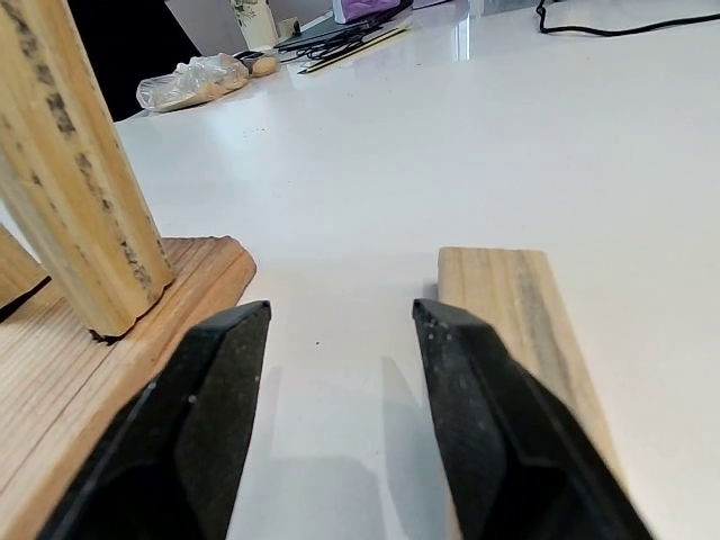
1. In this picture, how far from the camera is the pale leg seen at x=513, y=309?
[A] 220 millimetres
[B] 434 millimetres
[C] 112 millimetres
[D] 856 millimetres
[C]
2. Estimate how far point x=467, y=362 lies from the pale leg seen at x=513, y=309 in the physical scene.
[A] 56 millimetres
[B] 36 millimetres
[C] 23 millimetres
[A]
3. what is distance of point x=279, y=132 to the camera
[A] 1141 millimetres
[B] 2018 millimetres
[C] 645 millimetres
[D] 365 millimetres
[D]
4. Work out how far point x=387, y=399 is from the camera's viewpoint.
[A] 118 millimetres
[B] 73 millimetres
[A]
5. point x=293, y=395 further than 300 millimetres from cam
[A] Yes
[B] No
[B]
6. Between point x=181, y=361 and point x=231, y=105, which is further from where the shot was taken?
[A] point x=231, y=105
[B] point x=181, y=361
[A]
